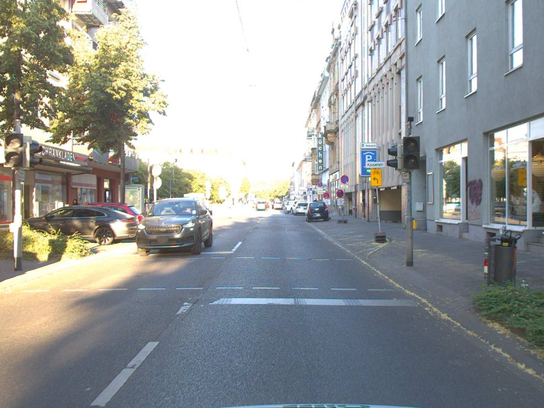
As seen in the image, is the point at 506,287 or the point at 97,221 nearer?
the point at 506,287

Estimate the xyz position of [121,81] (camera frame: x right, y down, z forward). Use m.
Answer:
(-6.72, -5.21, 24.82)

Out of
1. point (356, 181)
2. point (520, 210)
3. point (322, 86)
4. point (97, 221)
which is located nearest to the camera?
point (520, 210)

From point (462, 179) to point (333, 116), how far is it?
44.3m

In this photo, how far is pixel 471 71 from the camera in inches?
716

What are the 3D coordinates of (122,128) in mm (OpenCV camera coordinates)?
(-7438, -3568, 27643)

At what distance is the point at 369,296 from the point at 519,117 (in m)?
8.20

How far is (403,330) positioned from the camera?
6.59 m

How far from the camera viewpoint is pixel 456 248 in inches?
619

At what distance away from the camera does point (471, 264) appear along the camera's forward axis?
12.1 meters

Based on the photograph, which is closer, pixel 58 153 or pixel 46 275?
pixel 46 275

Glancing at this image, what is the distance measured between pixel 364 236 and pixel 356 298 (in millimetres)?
14922

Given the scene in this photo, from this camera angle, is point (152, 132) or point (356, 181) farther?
point (356, 181)

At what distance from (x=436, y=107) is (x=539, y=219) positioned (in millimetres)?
8643

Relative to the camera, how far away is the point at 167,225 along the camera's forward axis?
639 inches

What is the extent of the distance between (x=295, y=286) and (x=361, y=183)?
31.8 m

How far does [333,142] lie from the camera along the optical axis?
62297mm

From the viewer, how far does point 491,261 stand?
27.0 ft

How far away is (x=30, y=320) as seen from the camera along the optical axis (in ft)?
24.4

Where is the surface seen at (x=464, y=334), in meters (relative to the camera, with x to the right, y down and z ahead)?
(2.28, 1.47, 6.42)

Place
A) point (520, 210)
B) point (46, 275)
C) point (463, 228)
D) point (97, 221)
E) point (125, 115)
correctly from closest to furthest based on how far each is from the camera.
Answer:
point (46, 275) < point (520, 210) < point (463, 228) < point (97, 221) < point (125, 115)

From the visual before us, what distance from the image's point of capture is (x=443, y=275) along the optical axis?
1081cm

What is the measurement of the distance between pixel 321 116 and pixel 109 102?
5398cm
